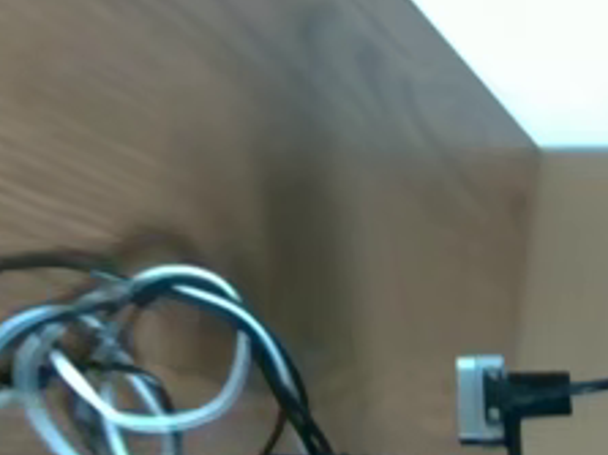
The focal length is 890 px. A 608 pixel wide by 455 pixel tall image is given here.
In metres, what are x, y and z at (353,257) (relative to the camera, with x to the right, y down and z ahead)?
(0.038, 0.022, 0.671)

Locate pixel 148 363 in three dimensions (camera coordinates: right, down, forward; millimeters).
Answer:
(-80, 71, 472)

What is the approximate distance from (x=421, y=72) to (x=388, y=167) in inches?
4.11

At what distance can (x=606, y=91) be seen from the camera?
2.901ft

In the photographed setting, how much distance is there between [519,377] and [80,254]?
214 mm

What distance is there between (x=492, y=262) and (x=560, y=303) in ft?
0.413

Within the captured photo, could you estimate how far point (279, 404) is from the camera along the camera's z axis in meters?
0.565

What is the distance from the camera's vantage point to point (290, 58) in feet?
1.904

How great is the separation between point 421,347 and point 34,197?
465 mm

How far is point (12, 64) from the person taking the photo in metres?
0.387

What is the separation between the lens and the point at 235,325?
533mm

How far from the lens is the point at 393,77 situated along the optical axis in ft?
2.364

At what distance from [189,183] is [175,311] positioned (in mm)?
71

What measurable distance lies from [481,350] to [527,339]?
0.405 feet

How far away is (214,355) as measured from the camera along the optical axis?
0.523 m

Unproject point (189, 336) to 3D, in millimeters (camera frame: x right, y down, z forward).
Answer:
(-63, 60, 501)

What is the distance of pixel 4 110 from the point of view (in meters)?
0.384

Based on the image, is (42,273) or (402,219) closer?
(42,273)

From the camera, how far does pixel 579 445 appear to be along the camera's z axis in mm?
975
